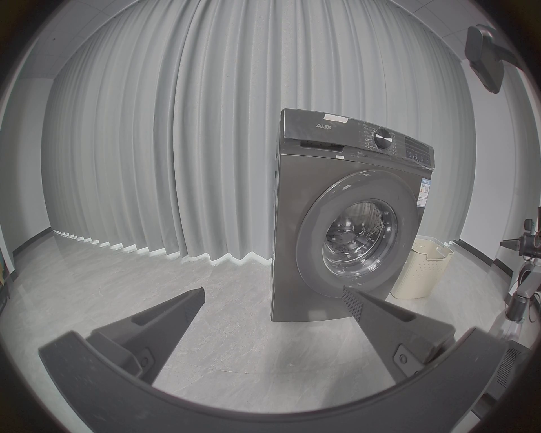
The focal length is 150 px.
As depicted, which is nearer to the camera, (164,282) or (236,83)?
(236,83)

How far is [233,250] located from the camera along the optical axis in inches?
41.76

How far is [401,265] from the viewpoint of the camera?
1.626 feet

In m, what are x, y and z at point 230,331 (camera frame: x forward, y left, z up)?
(0.552, 0.179, -0.531)

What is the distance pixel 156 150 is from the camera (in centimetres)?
76.2

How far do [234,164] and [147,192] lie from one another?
705 millimetres

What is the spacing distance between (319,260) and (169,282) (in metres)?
0.922

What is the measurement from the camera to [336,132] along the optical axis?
1.090 ft

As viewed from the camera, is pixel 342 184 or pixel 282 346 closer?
pixel 342 184

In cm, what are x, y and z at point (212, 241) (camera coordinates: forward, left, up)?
(100.9, 41.5, -18.6)

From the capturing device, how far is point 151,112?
2.188 ft

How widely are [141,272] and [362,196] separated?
1373 millimetres

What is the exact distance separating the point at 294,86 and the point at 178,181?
930mm

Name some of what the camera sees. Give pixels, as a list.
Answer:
- curved dark mounting bracket (79, 388)
- round screw (401, 357)

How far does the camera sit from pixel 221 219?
39.50 inches

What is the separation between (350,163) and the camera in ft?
1.191

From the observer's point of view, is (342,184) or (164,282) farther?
(164,282)

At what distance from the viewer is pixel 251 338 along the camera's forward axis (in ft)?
1.733
